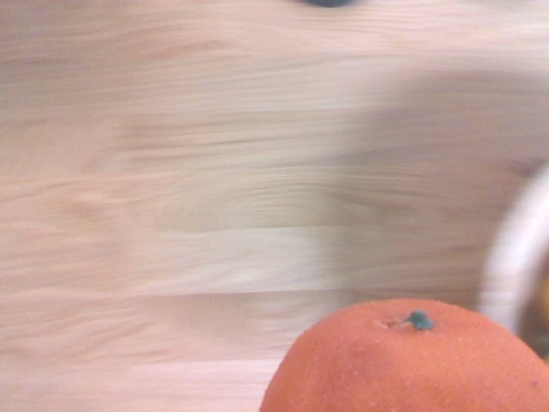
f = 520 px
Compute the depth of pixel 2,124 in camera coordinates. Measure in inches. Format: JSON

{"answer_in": 13.6}

